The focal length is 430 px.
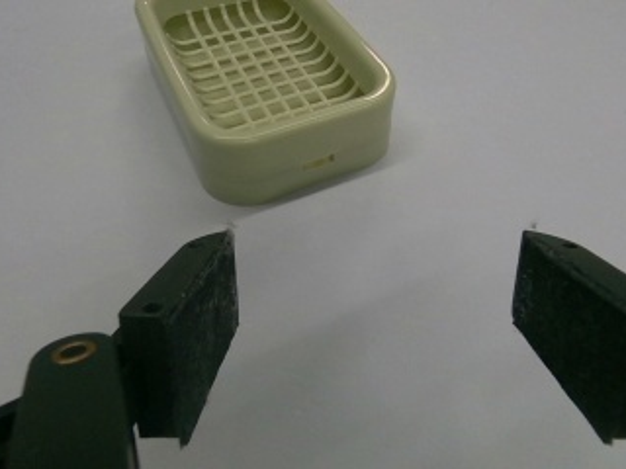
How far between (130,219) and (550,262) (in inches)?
5.74

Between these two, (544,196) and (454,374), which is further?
(544,196)

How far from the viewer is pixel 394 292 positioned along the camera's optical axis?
0.151 metres

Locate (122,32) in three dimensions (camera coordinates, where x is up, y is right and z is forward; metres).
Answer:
(0.113, -0.106, 0.241)

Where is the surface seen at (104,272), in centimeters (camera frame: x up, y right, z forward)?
(-1.4, -7.4, 15.4)

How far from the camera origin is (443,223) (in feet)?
0.554

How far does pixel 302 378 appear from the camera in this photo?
13.3 centimetres

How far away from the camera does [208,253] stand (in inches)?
3.50

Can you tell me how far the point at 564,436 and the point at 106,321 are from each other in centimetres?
14.9

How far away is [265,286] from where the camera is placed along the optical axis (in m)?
0.152

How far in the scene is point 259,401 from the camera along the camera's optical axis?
0.424 feet

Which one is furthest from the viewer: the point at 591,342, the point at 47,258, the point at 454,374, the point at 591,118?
the point at 591,118

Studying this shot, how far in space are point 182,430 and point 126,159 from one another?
0.143 metres

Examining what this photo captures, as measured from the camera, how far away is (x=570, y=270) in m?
0.079

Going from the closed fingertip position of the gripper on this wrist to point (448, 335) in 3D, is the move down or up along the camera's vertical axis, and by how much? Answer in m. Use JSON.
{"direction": "down", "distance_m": 0.027}

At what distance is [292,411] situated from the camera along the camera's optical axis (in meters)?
0.128

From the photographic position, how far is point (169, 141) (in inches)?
7.55

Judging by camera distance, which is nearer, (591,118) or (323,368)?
(323,368)

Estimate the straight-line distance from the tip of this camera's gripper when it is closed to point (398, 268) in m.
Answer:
0.047

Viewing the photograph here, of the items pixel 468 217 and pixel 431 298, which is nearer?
pixel 431 298

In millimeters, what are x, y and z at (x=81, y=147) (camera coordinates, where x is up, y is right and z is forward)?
(38, -101, 189)

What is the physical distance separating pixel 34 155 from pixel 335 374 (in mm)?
157

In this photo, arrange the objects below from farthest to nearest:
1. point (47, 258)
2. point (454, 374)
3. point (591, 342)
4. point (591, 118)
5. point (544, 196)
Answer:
point (591, 118) → point (544, 196) → point (47, 258) → point (454, 374) → point (591, 342)

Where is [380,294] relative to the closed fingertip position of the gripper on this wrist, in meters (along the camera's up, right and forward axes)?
(-0.014, 0.010, 0.038)

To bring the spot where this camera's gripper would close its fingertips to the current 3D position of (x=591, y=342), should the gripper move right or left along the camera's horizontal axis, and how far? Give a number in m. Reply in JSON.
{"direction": "right", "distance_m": 0.036}

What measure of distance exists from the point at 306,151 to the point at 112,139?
0.092 meters

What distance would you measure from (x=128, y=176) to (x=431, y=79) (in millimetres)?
158
